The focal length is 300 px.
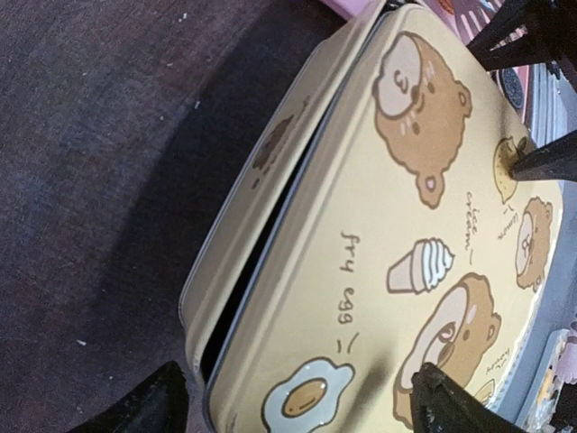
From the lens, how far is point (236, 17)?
0.422ft

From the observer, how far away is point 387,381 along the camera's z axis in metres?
0.101

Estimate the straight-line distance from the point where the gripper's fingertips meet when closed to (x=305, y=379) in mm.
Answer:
12

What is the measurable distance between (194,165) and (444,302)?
4.78 inches

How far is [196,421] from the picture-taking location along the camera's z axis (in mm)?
131

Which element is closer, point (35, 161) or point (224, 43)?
point (35, 161)

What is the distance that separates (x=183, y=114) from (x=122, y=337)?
4.12 inches

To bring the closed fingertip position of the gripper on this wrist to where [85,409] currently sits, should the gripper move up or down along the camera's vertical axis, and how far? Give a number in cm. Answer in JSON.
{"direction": "down", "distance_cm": 3.8}

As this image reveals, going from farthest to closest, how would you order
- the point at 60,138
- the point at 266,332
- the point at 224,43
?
the point at 224,43
the point at 60,138
the point at 266,332

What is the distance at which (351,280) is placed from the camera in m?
0.089

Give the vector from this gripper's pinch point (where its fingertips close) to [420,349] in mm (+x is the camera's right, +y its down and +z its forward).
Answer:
(49, -3, 16)

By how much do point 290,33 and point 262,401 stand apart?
166 millimetres

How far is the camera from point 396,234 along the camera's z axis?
0.096 metres

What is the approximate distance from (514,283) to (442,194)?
0.090 metres

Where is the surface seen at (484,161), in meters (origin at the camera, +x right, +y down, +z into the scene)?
(0.085, -0.029, 0.117)

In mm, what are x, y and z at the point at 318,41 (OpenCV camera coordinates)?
(12, -103, 149)

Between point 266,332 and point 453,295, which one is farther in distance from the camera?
point 453,295

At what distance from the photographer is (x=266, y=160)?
104 millimetres

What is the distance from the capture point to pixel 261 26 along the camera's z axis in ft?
0.442

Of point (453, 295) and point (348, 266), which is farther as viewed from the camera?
point (453, 295)

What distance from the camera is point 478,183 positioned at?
0.116 m

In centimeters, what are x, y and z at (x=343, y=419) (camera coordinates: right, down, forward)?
(1.7, 6.9, 9.2)

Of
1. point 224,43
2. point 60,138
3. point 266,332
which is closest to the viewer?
point 266,332

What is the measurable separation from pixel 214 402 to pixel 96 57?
146mm

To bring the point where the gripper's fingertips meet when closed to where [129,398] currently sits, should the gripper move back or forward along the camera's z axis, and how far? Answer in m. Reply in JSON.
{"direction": "back", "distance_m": 0.028}

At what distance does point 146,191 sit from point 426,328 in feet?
0.425

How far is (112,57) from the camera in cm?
10.6
